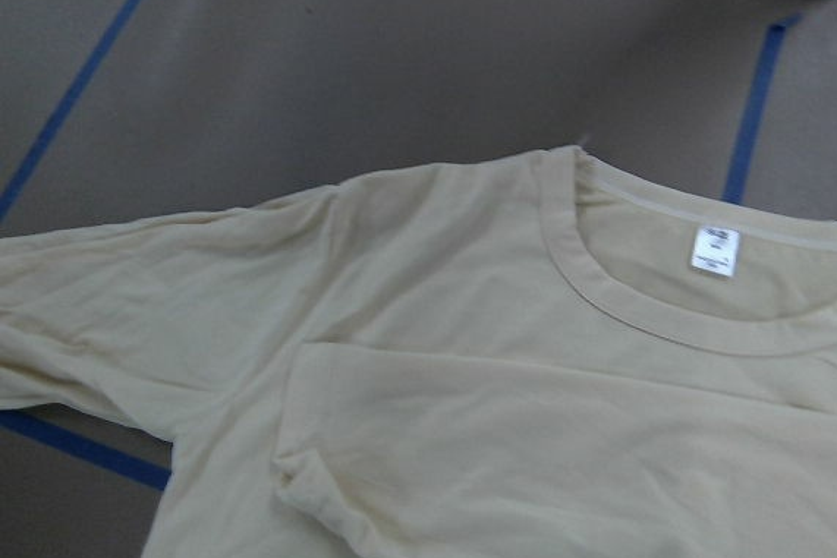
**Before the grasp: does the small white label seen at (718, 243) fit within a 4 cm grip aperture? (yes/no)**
Yes

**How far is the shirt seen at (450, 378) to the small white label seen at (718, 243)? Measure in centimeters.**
It comes to 15.4 cm.

